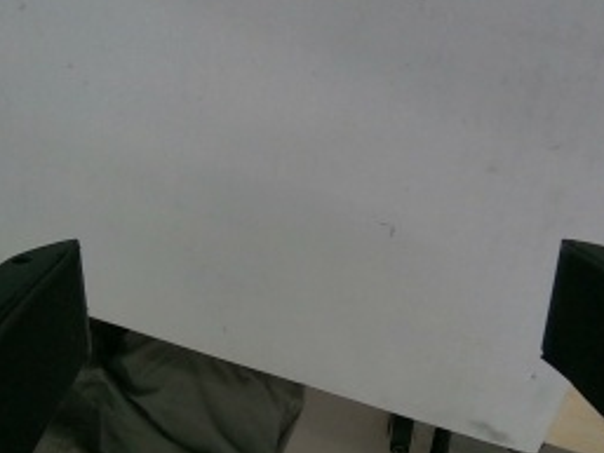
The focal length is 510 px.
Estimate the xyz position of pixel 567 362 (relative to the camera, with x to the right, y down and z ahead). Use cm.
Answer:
(4.8, 2.5, 9.5)

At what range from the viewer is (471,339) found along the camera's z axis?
10.22 inches

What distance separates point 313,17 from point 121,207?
0.472ft

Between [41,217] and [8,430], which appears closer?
[8,430]

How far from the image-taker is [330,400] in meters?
1.029

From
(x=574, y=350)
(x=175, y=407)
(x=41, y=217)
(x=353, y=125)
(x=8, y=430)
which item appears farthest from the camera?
(x=175, y=407)

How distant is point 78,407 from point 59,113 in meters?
0.304

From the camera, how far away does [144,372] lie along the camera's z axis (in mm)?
424

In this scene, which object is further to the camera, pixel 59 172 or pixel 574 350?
pixel 59 172

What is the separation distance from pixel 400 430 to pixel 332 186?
86.7 cm

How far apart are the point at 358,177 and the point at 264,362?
118 millimetres

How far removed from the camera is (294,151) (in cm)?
25.3

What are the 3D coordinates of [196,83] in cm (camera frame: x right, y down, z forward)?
(-5.3, -7.2, 25.3)

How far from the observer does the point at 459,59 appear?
0.228 m

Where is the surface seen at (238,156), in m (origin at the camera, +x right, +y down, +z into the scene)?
(-0.033, -0.036, 0.259)

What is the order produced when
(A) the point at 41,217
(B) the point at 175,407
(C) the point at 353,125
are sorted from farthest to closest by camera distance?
(B) the point at 175,407
(A) the point at 41,217
(C) the point at 353,125

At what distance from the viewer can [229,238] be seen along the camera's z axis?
272mm

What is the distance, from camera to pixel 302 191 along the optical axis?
10.12 inches

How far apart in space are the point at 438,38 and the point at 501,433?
0.199 m

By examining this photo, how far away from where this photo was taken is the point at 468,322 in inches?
10.14

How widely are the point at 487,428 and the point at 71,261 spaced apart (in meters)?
0.250

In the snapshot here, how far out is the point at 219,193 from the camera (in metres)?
0.266
